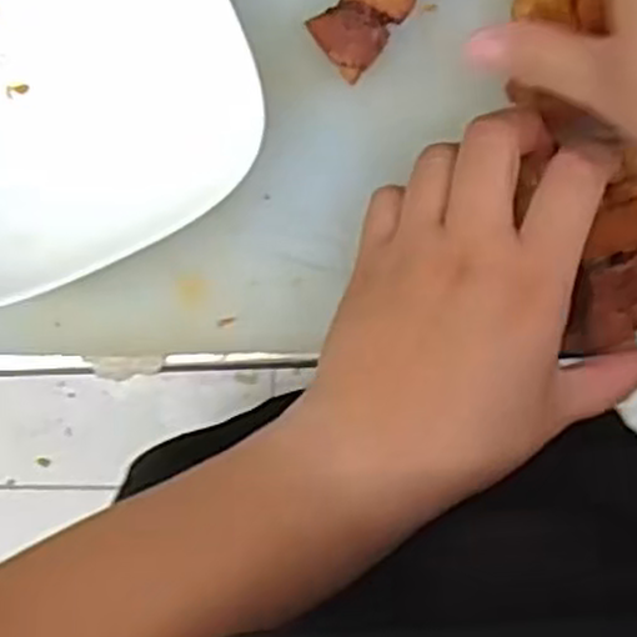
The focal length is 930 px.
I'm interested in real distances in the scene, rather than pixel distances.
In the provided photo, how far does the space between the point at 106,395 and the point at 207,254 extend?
91.4 cm

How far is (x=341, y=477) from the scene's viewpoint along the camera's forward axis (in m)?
0.28

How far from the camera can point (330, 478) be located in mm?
283

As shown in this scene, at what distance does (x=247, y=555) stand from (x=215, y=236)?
0.14m

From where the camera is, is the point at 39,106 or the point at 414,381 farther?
the point at 39,106

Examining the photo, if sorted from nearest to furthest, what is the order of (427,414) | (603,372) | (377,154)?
(427,414) < (603,372) < (377,154)

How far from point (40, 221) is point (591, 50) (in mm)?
204

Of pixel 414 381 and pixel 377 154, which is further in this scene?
pixel 377 154

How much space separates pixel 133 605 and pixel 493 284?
0.469 feet

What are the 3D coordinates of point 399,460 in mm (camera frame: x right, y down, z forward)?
(25, 43, 287)

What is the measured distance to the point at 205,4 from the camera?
323 millimetres

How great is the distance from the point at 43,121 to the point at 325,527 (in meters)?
0.19

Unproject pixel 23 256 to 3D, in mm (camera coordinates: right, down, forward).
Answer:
(-108, -23, 343)

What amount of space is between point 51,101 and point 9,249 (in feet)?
0.19

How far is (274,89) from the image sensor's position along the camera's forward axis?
359mm

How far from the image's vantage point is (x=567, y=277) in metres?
0.30

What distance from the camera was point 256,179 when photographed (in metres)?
0.36

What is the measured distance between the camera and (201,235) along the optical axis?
1.182 ft

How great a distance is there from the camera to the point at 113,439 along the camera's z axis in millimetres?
1247

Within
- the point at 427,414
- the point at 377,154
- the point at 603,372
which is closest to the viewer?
the point at 427,414

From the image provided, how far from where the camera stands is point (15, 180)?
1.150 feet

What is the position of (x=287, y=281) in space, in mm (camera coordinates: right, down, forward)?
(-12, -15, 363)
